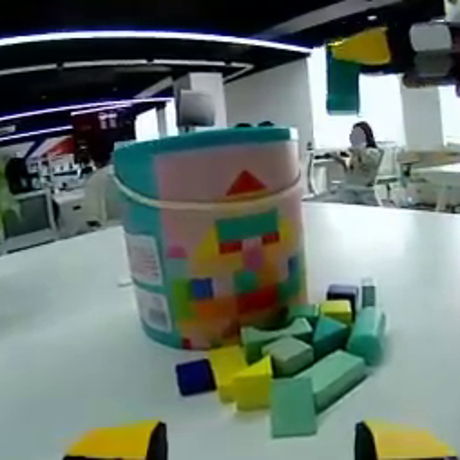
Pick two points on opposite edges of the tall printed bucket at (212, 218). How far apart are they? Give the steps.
Real span ≈ 17.3 cm
Edges: (127, 252), (300, 224)
Span in pixels = √((300 − 127)² + (252 − 224)²) = 175 px
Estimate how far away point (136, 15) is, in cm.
371.5
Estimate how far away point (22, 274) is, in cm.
74.0
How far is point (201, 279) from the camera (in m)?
0.341
